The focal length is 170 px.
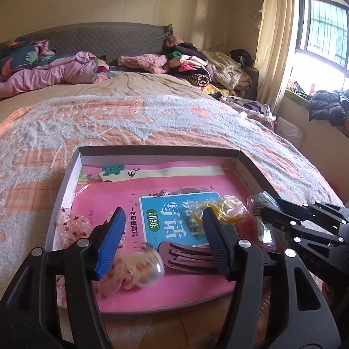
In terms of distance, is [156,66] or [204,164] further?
[156,66]

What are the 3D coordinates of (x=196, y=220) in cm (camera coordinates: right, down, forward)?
(2.8, 5.8, 20.0)

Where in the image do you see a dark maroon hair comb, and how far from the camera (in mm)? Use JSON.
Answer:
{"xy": [185, 255], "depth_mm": 157}

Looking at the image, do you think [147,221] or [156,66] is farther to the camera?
[156,66]

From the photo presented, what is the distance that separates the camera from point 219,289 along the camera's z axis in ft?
0.460

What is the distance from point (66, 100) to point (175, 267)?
608 millimetres

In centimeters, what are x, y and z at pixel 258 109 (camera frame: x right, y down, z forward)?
(74.4, -56.0, 123.7)

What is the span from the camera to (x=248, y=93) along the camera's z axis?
1.525 metres

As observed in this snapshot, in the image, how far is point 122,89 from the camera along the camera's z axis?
715mm

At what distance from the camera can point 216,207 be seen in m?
0.210

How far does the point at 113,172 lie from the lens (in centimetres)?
24.9

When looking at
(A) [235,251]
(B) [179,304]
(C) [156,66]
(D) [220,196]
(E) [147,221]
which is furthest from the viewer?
(C) [156,66]

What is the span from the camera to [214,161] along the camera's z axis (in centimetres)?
30.7

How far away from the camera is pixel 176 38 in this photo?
4.558 ft

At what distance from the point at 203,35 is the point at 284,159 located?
7.476ft

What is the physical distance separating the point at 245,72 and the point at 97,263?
6.645 feet

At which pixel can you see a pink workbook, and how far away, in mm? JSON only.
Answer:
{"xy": [182, 215], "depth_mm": 207}

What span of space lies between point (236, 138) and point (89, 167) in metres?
0.388

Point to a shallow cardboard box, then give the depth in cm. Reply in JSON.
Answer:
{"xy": [249, 161], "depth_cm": 28.8}

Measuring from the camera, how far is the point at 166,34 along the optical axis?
1.387 m
